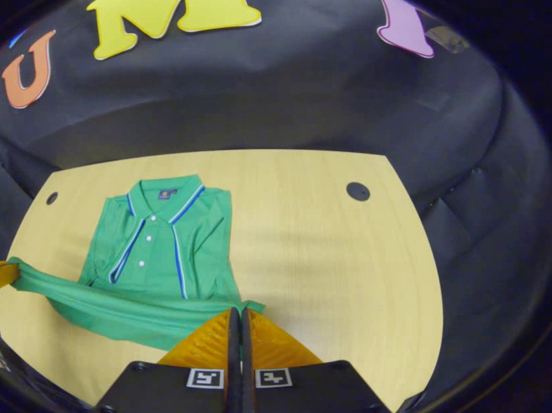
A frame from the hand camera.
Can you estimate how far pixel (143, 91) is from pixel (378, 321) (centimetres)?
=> 66 centimetres
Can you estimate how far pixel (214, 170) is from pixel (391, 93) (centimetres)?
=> 47 centimetres
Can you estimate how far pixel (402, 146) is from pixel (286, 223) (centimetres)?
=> 43 centimetres
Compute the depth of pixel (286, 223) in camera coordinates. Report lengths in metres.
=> 0.38 metres
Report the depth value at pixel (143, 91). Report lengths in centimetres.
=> 33 centimetres
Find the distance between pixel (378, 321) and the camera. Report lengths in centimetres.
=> 26 centimetres
